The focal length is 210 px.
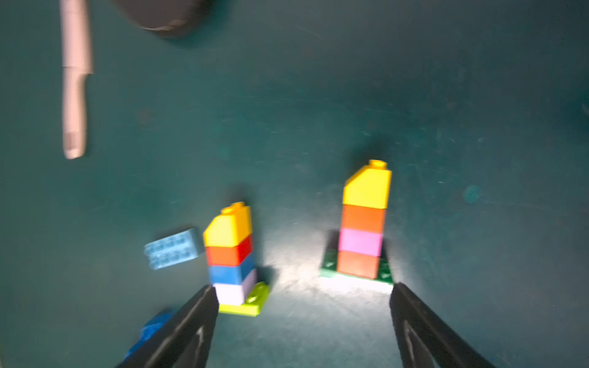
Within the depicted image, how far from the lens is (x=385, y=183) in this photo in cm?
15.8

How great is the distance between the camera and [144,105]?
9.51 inches

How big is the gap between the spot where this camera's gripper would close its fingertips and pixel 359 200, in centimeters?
9.1

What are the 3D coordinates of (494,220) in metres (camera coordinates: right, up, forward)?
(0.164, -0.031, 0.173)

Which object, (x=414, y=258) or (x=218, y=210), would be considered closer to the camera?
(x=414, y=258)

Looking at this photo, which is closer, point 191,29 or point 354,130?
point 354,130

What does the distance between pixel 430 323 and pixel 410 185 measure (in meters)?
0.131

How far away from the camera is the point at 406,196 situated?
0.186 meters

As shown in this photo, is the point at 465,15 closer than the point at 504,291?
Yes

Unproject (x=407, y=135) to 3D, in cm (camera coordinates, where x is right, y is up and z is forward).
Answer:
(9.4, 3.7, 17.9)

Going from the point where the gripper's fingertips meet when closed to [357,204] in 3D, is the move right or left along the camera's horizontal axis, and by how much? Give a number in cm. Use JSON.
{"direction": "right", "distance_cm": 4.6}

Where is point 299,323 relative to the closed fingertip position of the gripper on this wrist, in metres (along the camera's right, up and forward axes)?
(0.000, -0.099, 0.137)

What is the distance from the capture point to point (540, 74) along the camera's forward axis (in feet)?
0.503

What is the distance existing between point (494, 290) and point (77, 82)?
19.37 inches

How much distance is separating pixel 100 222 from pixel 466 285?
17.38 inches

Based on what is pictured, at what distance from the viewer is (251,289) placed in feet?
0.735

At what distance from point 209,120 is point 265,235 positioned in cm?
13.1

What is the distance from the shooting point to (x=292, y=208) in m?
0.214

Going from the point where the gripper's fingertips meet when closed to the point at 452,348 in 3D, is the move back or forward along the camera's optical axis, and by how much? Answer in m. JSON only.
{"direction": "back", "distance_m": 0.032}

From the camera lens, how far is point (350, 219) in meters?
0.169

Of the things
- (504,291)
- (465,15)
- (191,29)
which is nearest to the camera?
(465,15)

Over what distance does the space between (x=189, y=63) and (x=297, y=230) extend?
202 millimetres

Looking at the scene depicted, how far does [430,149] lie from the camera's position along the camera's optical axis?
0.177 meters

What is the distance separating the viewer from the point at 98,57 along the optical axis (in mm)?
249

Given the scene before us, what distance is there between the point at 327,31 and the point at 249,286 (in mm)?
246

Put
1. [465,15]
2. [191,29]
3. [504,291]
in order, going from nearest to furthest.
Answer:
1. [465,15]
2. [504,291]
3. [191,29]

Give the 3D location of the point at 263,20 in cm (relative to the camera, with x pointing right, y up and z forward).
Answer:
(-3.3, 14.2, 19.6)
